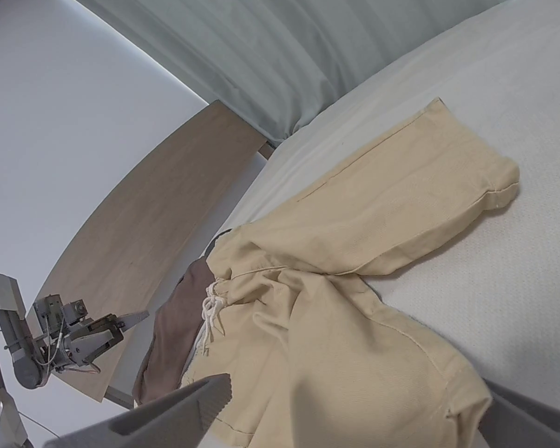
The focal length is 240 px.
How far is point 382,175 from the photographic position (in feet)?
0.805

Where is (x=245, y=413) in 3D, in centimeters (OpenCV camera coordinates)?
(-3.9, 16.3, 17.7)

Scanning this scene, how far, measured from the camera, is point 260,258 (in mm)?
289

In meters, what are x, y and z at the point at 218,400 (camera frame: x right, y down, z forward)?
(-0.029, 0.070, 0.084)

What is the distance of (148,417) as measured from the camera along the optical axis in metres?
0.054

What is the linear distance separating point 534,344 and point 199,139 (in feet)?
4.577

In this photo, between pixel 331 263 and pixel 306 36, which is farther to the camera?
pixel 306 36

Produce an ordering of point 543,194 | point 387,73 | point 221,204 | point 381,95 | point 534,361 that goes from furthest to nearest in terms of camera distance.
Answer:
point 221,204 → point 387,73 → point 381,95 → point 543,194 → point 534,361

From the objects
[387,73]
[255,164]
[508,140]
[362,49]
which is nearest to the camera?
[508,140]

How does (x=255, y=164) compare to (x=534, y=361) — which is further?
(x=255, y=164)

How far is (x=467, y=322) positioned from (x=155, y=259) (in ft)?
3.490

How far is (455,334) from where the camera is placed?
0.094m

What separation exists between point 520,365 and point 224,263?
0.364 meters

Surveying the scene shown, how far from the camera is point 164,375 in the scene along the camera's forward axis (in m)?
0.414

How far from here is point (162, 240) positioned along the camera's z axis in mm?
1000

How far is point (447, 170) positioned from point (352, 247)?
9.6 cm

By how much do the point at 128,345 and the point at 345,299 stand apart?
3.237ft

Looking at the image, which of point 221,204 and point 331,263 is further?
point 221,204

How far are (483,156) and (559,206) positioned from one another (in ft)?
0.234

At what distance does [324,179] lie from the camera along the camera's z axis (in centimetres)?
40.4

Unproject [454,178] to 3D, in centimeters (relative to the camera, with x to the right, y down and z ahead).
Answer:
(11.7, -3.5, 13.7)

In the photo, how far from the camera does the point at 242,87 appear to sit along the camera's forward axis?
1.275 metres

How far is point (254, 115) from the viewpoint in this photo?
54.14 inches
